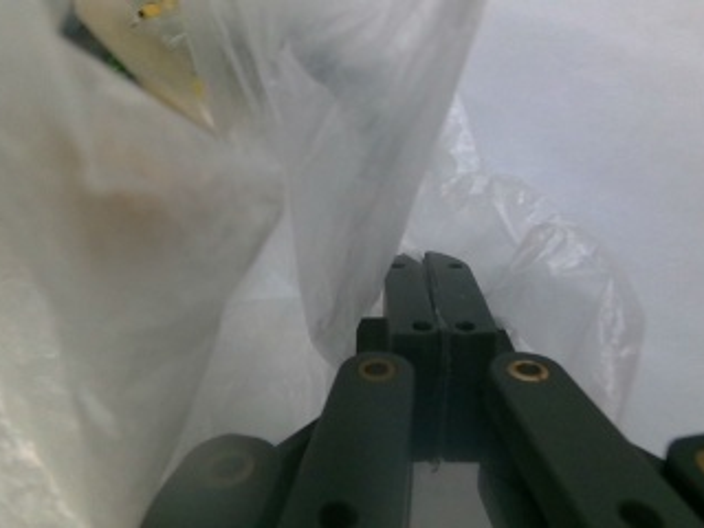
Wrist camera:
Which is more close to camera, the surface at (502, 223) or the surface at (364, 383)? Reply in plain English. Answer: Should be the surface at (364, 383).
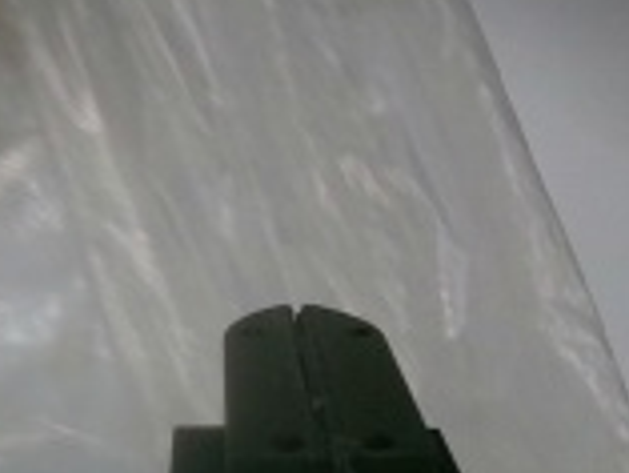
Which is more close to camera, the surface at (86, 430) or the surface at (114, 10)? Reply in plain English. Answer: Should be the surface at (86, 430).
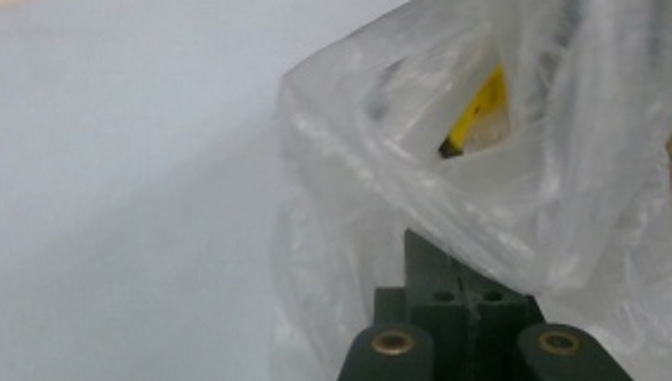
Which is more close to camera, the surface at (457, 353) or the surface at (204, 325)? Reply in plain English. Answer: Should be the surface at (457, 353).
